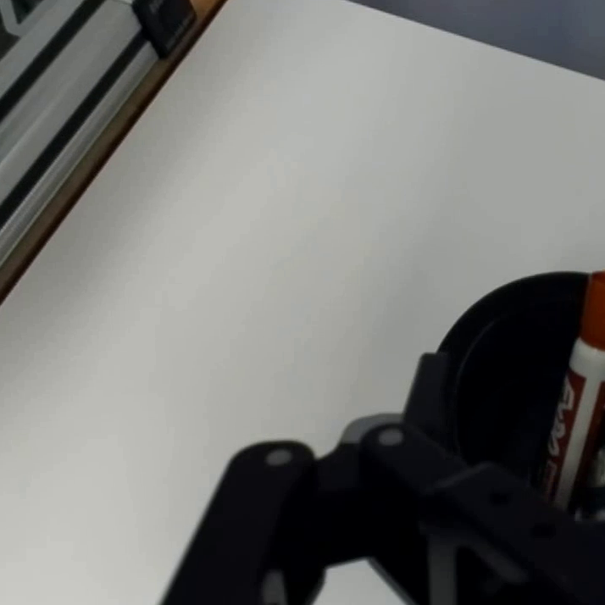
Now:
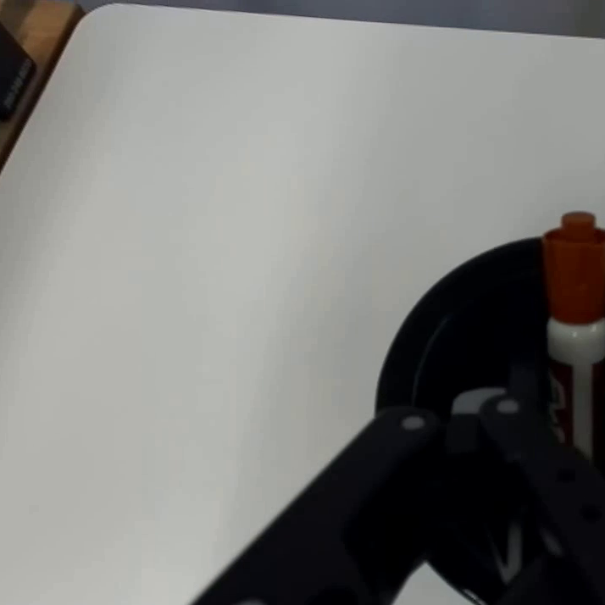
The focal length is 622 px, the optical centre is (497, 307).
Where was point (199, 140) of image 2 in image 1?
[318, 114]
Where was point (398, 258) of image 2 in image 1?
[461, 254]
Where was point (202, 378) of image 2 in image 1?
[281, 314]
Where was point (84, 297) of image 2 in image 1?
[200, 225]
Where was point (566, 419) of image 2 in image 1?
[570, 418]
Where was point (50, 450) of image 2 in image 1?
[151, 342]
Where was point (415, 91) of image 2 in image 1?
[507, 115]
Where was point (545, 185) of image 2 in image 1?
[598, 222]
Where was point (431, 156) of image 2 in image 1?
[508, 174]
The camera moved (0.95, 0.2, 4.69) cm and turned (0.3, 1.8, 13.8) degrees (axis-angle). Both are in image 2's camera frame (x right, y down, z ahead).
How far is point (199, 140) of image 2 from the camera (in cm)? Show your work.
Match in image 1: (318, 114)
Lens distortion: small
With the camera's turn undone = (318, 114) rotated by (-0.3, -1.8, -13.8) degrees = (256, 167)
Shift in x = 256 - 199 = 57 px
Pixels from centre = 256 - 497 = -241 px
Depth = (focal length * move right - pixels from centre * move ahead) / shift = (622 * 0.95 - (-241) * 4.69) / 57 = (590.9 - (-1130.29)) / 57 = 1721.19 / 57 = 30.2 cm
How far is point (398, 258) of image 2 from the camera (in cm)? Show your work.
Match in image 1: (461, 254)
Lens distortion: small
With the camera's turn undone = (461, 254) rotated by (-0.3, -1.8, -13.8) degrees = (430, 270)
Shift in x = 430 - 398 = 32 px
Pixels from centre = 430 - 497 = -67 px
Depth = (focal length * move right - pixels from centre * move ahead) / shift = (622 * 0.95 - (-67) * 4.69) / 32 = (590.9 - (-314.23)) / 32 = 905.13 / 32 = 28.3 cm
